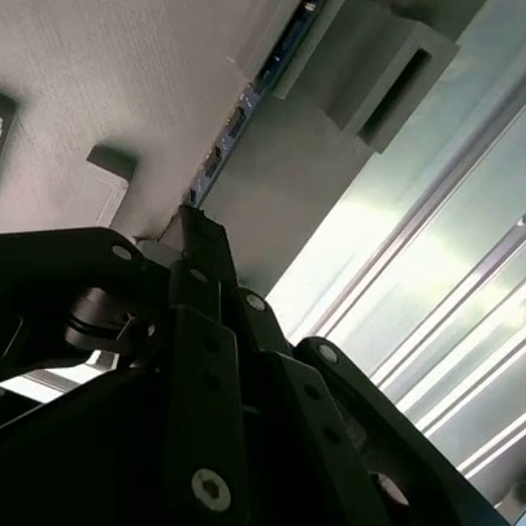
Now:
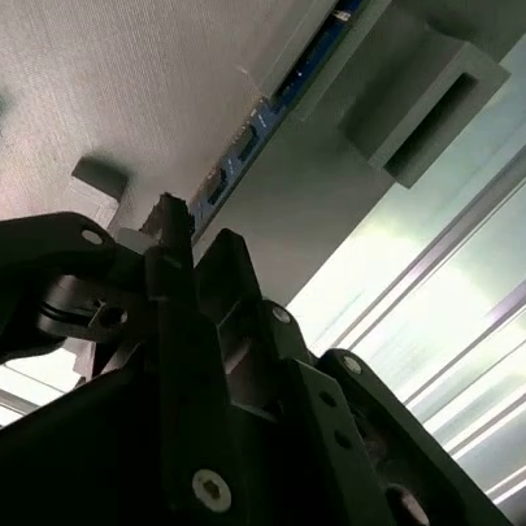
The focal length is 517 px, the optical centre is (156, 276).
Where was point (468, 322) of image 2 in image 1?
[454, 280]
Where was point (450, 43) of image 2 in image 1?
[407, 24]
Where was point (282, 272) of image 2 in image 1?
[278, 240]
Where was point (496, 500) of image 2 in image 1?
[497, 452]
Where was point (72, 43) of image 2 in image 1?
[81, 45]
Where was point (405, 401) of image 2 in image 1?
[403, 359]
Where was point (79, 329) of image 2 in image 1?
moved
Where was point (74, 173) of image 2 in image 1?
[88, 159]
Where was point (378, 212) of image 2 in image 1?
[362, 180]
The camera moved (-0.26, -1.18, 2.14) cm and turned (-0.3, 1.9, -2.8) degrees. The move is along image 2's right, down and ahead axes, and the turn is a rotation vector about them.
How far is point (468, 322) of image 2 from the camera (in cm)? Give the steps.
Match in image 1: (454, 280)
Lens distortion: small
Corrected for the turn = (454, 280) rotated by (0.3, -1.9, 2.8) degrees = (431, 291)
Parallax in x = 431 - 468 = -37 px
Pixels from centre = 431 - 156 = 275 px
Depth = (focal length × move right - pixels from centre × move ahead) / parallax = (517 × (-0.26) - 275 × 2.14) / (-37) = (-134.42 - 588.5) / (-37) = -722.92 / (-37) = 19.5 cm
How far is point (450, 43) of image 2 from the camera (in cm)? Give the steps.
Match in image 1: (407, 24)
Lens distortion: small
Corrected for the turn = (407, 24) rotated by (0.3, -1.9, 2.8) degrees = (399, 37)
Parallax in x = 399 - 450 = -51 px
Pixels from centre = 399 - 156 = 243 px
Depth = (focal length × move right - pixels from centre × move ahead) / parallax = (517 × (-0.26) - 243 × 2.14) / (-51) = (-134.42 - 520.02) / (-51) = -654.44 / (-51) = 12.8 cm
